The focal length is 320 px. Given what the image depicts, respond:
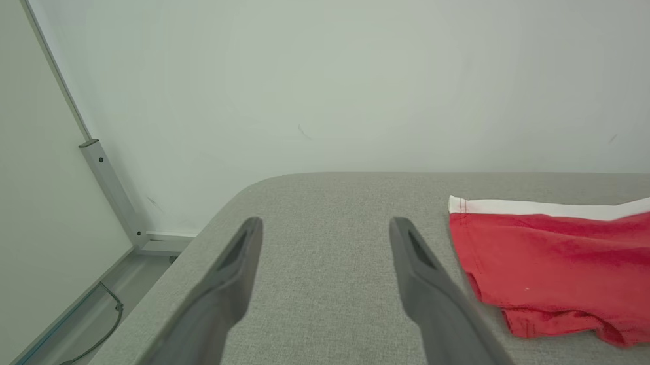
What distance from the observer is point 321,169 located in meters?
0.679

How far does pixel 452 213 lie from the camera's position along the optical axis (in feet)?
1.075

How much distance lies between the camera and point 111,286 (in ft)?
2.557

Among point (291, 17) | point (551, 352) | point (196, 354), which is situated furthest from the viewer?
point (291, 17)

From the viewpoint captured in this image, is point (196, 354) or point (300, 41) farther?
point (300, 41)

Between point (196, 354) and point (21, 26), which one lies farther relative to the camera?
point (21, 26)

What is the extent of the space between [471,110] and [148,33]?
62.3cm

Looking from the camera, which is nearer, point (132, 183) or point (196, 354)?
point (196, 354)

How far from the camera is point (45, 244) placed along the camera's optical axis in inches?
24.36

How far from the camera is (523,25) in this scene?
1.612 feet

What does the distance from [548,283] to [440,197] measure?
17.3 cm

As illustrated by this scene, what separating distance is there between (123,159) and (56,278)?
300 millimetres

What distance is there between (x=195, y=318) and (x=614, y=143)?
2.352 ft

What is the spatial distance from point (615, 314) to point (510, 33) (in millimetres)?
453

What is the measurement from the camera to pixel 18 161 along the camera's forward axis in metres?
0.578

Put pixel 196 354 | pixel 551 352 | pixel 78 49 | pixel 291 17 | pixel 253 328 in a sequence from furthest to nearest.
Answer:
1. pixel 78 49
2. pixel 291 17
3. pixel 253 328
4. pixel 551 352
5. pixel 196 354

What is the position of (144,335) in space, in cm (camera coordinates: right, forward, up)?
(-16.4, 28.0, -13.9)

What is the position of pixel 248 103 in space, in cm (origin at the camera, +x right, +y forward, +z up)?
(-15.3, 64.2, 15.9)

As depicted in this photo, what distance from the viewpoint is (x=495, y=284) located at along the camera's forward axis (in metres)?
0.244

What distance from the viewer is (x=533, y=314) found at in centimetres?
21.2

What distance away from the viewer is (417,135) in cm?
60.3

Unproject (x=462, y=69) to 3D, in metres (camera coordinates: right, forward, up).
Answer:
(0.230, 0.538, 0.189)

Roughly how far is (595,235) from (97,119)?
0.917 metres
